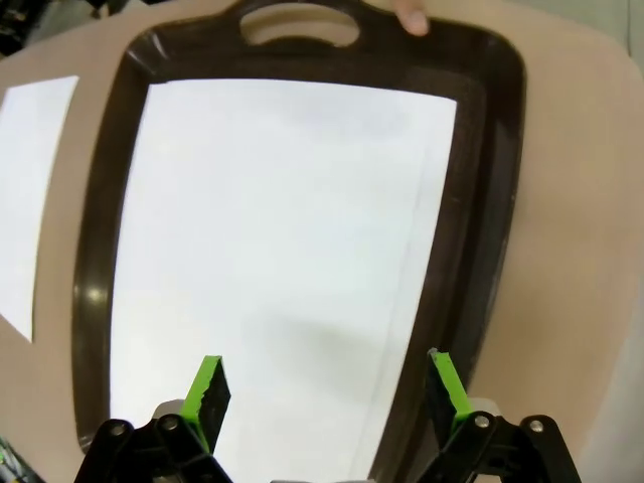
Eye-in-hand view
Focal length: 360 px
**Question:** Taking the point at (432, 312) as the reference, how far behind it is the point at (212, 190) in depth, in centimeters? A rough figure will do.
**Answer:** 4

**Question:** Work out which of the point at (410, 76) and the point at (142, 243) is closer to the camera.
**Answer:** point at (410, 76)

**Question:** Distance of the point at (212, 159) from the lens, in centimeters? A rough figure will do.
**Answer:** 23

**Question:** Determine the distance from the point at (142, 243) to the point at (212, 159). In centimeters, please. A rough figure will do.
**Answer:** 8

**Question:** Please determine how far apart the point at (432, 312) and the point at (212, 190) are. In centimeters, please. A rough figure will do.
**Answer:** 15

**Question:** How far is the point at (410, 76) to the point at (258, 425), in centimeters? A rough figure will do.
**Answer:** 24

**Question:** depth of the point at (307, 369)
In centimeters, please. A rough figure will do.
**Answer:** 21

